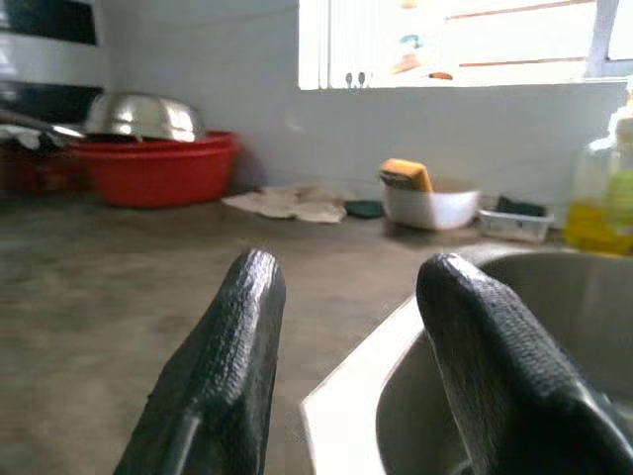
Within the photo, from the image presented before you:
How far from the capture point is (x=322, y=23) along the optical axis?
819mm

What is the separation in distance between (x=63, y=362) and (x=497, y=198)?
0.569m

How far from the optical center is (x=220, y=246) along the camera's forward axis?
0.500 m

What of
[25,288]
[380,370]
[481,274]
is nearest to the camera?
[481,274]

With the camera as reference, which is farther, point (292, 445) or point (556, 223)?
point (556, 223)

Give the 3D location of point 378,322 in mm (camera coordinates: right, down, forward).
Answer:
(50, 72, 323)

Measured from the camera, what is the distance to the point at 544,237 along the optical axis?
1.677ft

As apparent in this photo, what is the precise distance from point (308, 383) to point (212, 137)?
0.728 m

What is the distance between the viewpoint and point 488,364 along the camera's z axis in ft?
0.216

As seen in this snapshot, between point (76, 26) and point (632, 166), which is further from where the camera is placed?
point (76, 26)

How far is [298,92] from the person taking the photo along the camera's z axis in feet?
2.633

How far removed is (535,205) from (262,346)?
0.589 m

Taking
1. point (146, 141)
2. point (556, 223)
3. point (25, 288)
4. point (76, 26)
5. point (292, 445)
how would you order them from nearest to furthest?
point (292, 445), point (25, 288), point (556, 223), point (146, 141), point (76, 26)

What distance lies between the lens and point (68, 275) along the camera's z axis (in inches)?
16.13

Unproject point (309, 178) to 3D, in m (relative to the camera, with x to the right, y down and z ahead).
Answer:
(-0.015, -0.110, 0.818)

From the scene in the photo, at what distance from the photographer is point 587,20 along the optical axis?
0.590 m

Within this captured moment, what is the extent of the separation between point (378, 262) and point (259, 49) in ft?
1.942

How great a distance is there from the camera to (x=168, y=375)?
6.1cm

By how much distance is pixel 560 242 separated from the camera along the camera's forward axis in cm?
51.1

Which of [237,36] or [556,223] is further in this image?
[237,36]

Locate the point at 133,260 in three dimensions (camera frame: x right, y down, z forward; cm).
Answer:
(-20.7, 3.2, 45.2)

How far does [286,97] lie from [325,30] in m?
0.165

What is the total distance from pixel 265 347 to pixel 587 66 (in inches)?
27.83
